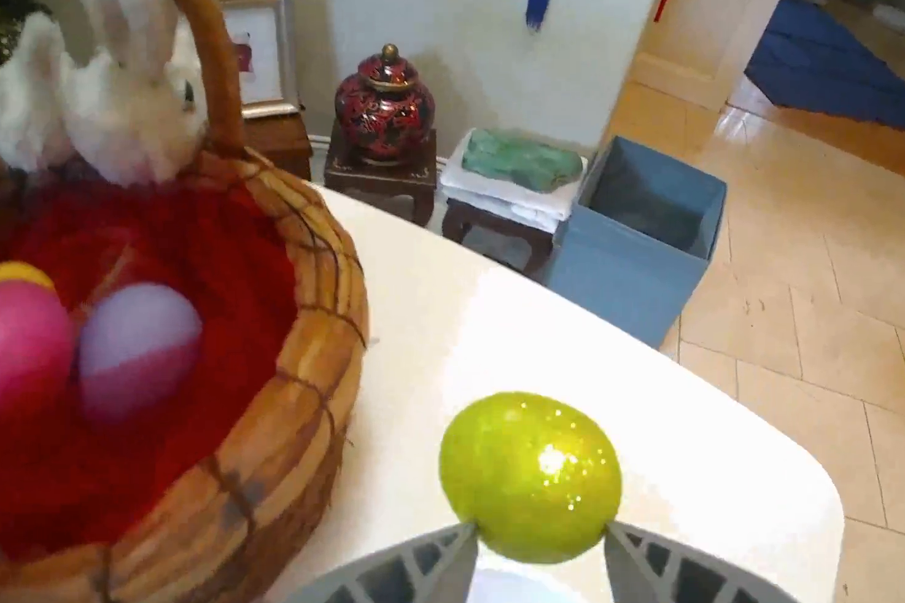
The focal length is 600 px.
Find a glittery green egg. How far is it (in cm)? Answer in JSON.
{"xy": [530, 478], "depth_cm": 11.2}
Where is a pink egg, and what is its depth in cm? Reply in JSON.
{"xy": [9, 341], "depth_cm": 15.4}
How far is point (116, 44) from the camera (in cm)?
20.3
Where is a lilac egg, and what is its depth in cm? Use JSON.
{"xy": [140, 349], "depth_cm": 18.3}
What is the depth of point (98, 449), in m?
0.179
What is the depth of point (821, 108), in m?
2.931
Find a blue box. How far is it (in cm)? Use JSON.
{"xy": [641, 242], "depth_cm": 129.2}
